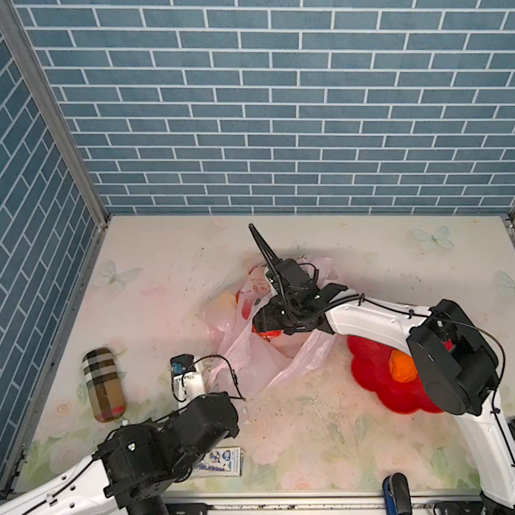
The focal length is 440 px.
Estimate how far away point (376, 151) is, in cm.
110.4
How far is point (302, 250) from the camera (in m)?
1.152
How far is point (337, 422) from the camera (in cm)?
87.4
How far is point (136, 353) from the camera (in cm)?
96.7
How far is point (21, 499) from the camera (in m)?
0.489
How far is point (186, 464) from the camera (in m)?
0.589
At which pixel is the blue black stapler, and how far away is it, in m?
(397, 481), 0.758 m
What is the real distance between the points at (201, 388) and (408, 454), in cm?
43.0
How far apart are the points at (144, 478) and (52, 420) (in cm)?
47.2
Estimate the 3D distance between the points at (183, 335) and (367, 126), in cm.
65.6
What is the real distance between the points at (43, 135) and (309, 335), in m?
0.756
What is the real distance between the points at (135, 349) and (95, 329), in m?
0.118
